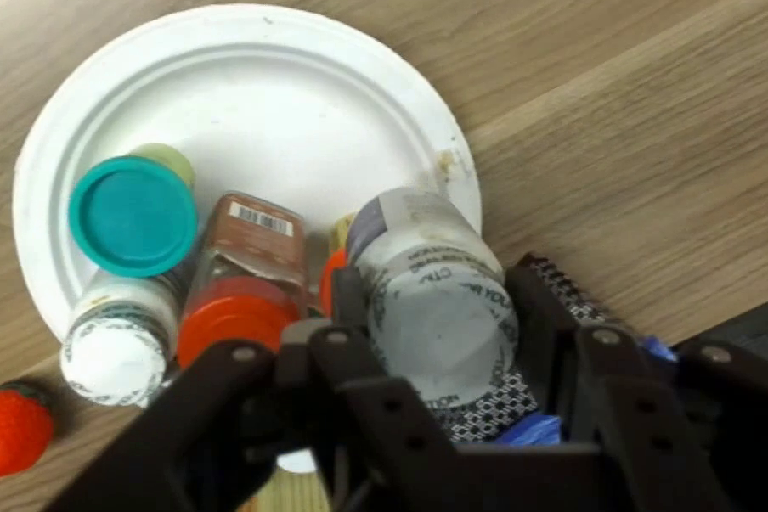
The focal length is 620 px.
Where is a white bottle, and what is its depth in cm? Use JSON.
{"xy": [117, 352], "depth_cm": 23.9}
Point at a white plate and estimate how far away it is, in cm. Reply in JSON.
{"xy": [306, 121], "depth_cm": 29.5}
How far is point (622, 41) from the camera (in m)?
0.294
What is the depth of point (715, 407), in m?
0.113
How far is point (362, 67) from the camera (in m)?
0.268
